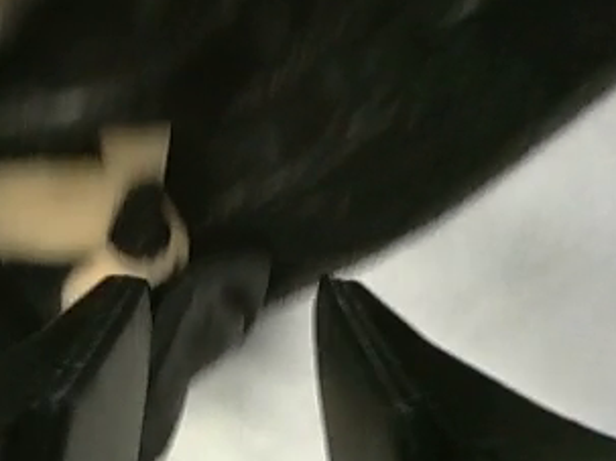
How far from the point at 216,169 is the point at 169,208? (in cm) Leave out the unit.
2.1

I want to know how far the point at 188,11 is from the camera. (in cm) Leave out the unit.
20.2

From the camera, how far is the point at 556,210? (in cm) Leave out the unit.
25.8

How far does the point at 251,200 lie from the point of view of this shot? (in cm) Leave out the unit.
28.0

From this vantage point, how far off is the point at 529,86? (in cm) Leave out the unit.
24.3

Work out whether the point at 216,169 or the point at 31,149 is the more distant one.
point at 216,169

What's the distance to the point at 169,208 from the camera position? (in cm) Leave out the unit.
27.2

